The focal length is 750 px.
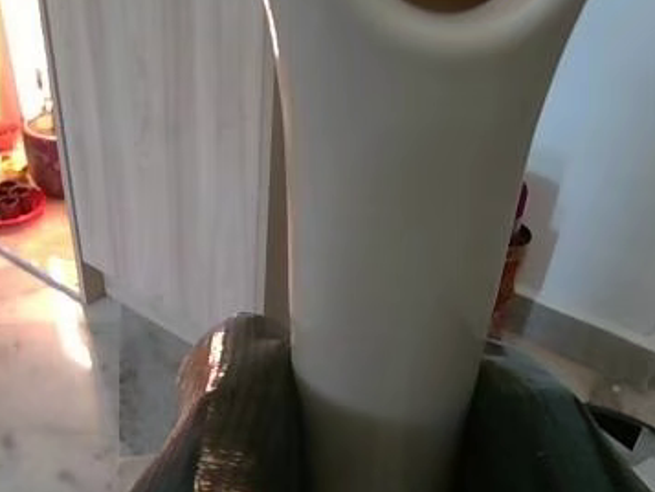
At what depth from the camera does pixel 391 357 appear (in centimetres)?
7.4

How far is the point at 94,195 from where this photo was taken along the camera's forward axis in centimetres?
117.8

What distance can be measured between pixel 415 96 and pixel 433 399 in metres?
0.03

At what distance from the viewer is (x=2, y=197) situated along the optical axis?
1.53m

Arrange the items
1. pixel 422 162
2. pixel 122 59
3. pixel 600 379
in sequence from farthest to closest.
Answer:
pixel 600 379 → pixel 122 59 → pixel 422 162

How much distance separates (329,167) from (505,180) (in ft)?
0.05

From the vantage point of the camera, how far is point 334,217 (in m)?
0.07

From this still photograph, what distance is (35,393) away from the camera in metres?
1.15

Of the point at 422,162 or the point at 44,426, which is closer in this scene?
the point at 422,162

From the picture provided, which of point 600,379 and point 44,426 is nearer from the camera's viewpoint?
point 44,426

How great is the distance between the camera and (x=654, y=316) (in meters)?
1.21

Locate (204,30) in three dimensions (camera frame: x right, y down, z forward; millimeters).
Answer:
(-144, -250, 900)

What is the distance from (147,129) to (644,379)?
2.927ft

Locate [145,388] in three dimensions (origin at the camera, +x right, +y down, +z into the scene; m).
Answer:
(-0.289, 0.227, 1.178)

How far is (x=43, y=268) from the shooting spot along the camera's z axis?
55.46 inches

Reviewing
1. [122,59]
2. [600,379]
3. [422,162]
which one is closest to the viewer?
[422,162]

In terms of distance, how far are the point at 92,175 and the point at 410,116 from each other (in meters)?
1.16

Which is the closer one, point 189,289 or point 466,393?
point 466,393

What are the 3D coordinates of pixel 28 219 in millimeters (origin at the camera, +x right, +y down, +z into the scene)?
(-609, -53, 1530)

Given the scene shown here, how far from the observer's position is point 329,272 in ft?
0.23

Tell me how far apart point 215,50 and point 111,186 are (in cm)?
33.8

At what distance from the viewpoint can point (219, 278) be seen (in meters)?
1.08
